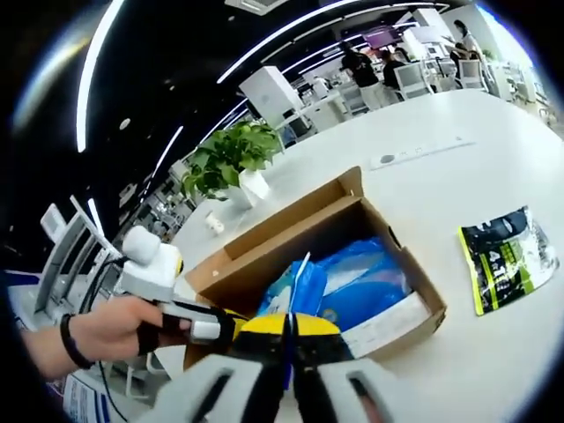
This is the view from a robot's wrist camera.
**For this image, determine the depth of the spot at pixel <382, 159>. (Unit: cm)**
39.5

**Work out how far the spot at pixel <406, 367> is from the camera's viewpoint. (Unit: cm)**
11.7

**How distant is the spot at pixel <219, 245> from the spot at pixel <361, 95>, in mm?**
2758

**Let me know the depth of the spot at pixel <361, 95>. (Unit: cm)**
205.2

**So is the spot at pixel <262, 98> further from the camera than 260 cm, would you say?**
yes

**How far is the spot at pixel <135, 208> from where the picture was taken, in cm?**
461.7

